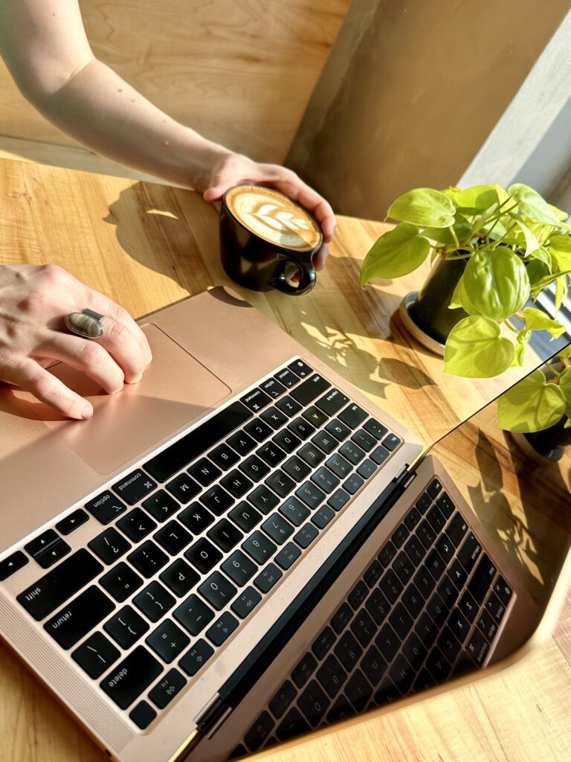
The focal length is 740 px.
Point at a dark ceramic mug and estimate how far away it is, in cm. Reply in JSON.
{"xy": [267, 240], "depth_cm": 58.7}
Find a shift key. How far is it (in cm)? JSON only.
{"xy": [59, 583], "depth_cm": 38.5}
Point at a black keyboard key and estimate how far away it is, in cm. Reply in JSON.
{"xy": [198, 442], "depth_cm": 48.0}
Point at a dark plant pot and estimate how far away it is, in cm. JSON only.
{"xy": [435, 306], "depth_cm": 64.3}
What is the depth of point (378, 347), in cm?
64.4
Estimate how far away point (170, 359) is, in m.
0.527
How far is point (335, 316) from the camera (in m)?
0.654
